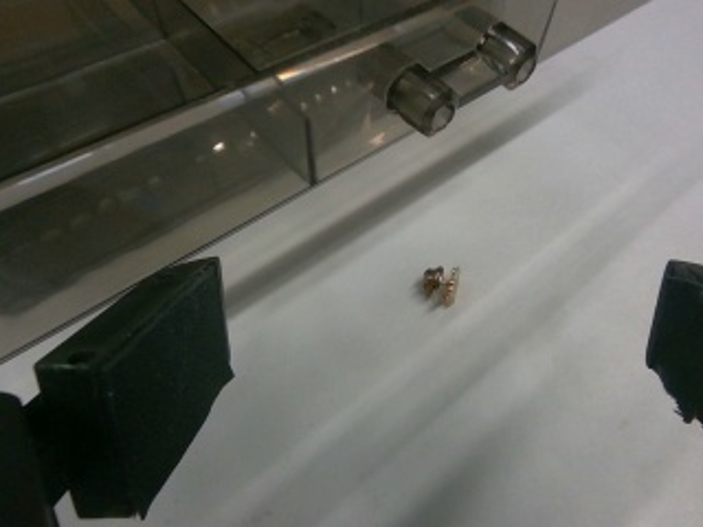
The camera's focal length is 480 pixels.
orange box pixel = not in view
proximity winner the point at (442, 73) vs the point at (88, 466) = the point at (88, 466)
